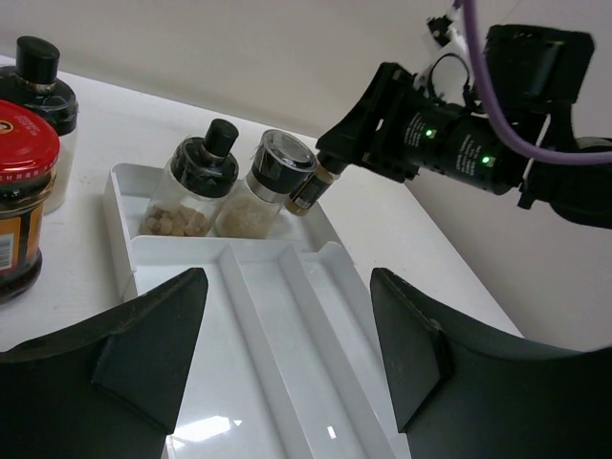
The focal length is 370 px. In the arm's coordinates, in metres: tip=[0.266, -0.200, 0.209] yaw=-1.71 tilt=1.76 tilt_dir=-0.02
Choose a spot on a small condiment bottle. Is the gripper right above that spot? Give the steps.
Small condiment bottle: at (201, 174)
Going straight down, the gripper lands at: (148, 451)
Gap right in the picture ≈ -0.044 m, ignoring height (the point only appears right of the landing spot because of the viewpoint)
Gap up in the picture ≈ 0.173 m
Picture right, in the arm's axes = (cos(yaw), sin(yaw)) = (cos(-1.71), sin(-1.71)) = (-0.139, -0.990)
Picture up, in the arm's axes = (-sin(yaw), cos(yaw)) = (0.990, -0.139)
Move = gap right · picture right + gap up · picture up = -0.044 · (-0.139, -0.990) + 0.173 · (0.990, -0.139) = (0.177, 0.020) m
New position = tip + move = (0.266, -0.200) + (0.177, 0.020) = (0.443, -0.180) m
Length of the move = √(0.177² + 0.020²) = 0.178 m
Lined up (within 0.02 m)? 0.178 ≥ 0.02, so no
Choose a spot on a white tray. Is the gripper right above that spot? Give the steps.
White tray: at (277, 392)
Going straight down, the gripper lands at: (148, 451)
Gap right in the picture ≈ 0.086 m
Gap up in the picture ≈ 0.058 m
Picture right, in the arm's axes = (cos(yaw), sin(yaw)) = (cos(-1.71), sin(-1.71)) = (-0.139, -0.990)
Picture up, in the arm's axes = (-sin(yaw), cos(yaw)) = (0.990, -0.139)
Move = gap right · picture right + gap up · picture up = 0.086 · (-0.139, -0.990) + 0.058 · (0.990, -0.139) = (0.045, -0.093) m
New position = tip + move = (0.266, -0.200) + (0.045, -0.093) = (0.311, -0.293) m
Length of the move = √(0.045² + (-0.093)²) = 0.103 m
Lined up (within 0.02 m)? 0.103 ≥ 0.02, so no
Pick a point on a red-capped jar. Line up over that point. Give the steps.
Red-capped jar: at (29, 141)
Going straight down, the gripper lands at: (148, 451)
Gap right in the picture ≈ -0.138 m
Gap up in the picture ≈ 0.089 m
Picture right, in the arm's axes = (cos(yaw), sin(yaw)) = (cos(-1.71), sin(-1.71)) = (-0.139, -0.990)
Picture up, in the arm's axes = (-sin(yaw), cos(yaw)) = (0.990, -0.139)
Move = gap right · picture right + gap up · picture up = -0.138 · (-0.139, -0.990) + 0.089 · (0.990, -0.139) = (0.107, 0.124) m
New position = tip + move = (0.266, -0.200) + (0.107, 0.124) = (0.373, -0.076) m
Length of the move = √(0.107² + 0.124²) = 0.164 m
Already lined up (within 0.02 m)? 0.164 ≥ 0.02, so no
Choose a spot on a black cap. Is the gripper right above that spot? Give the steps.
Black cap: at (36, 64)
Going straight down, the gripper lands at: (148, 451)
Gap right in the picture ≈ -0.175 m
Gap up in the picture ≈ 0.166 m
Picture right, in the arm's axes = (cos(yaw), sin(yaw)) = (cos(-1.71), sin(-1.71)) = (-0.139, -0.990)
Picture up, in the arm's axes = (-sin(yaw), cos(yaw)) = (0.990, -0.139)
Move = gap right · picture right + gap up · picture up = -0.175 · (-0.139, -0.990) + 0.166 · (0.990, -0.139) = (0.189, 0.150) m
New position = tip + move = (0.266, -0.200) + (0.189, 0.150) = (0.455, -0.050) m
Length of the move = √(0.189² + 0.150²) = 0.241 m
Lined up (within 0.02 m)? 0.241 ≥ 0.02, so no
